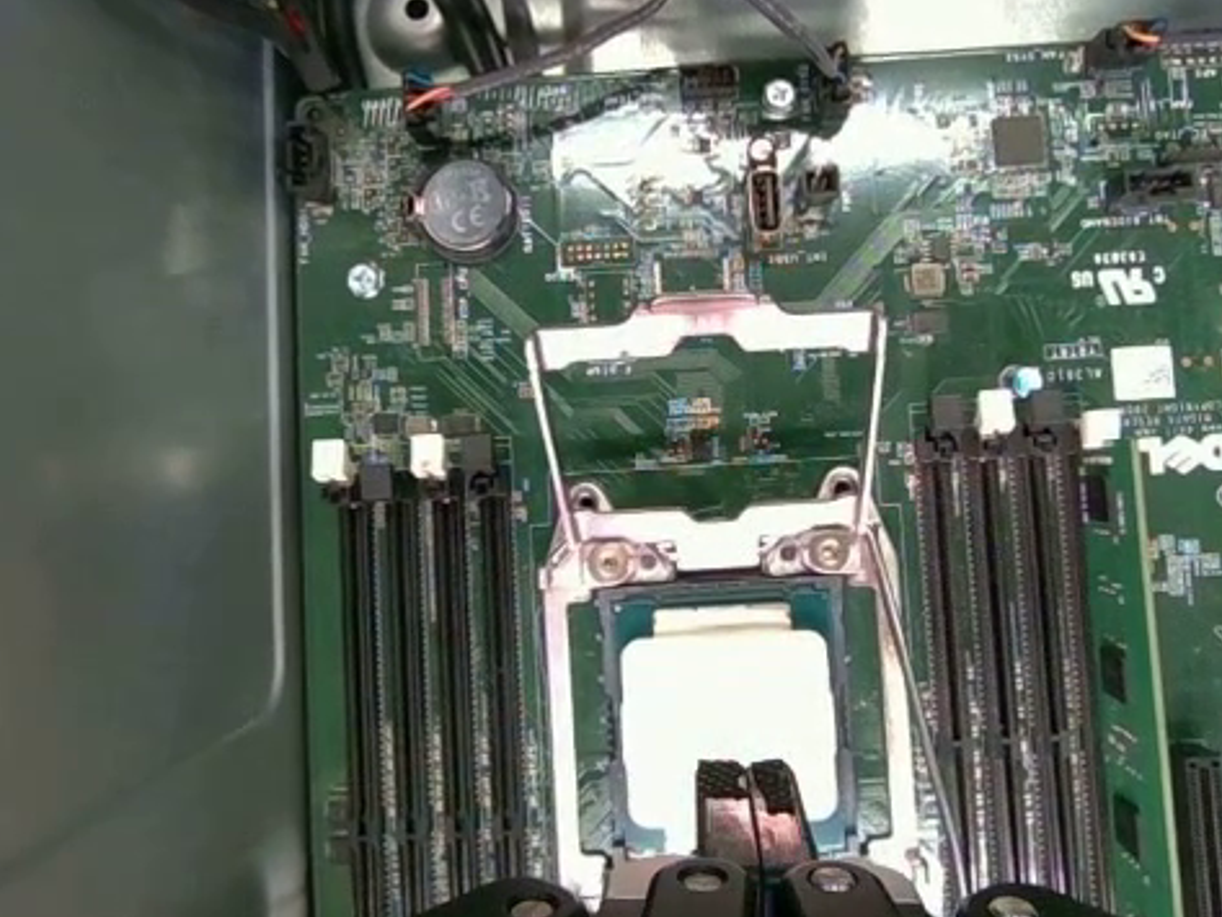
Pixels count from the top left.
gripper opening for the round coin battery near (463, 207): 2.3 cm.
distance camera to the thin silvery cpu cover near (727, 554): 21.4 cm.
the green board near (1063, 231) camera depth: 22.4 cm.
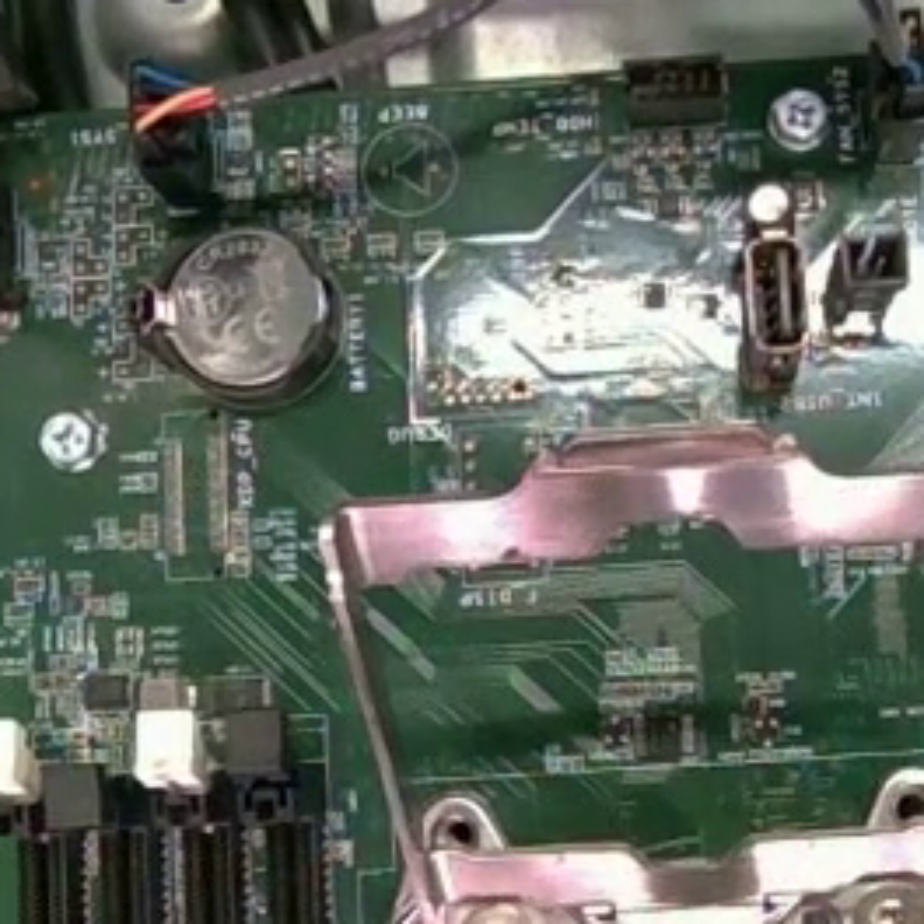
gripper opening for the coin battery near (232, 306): 2.2 cm.
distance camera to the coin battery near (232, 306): 17.0 cm.
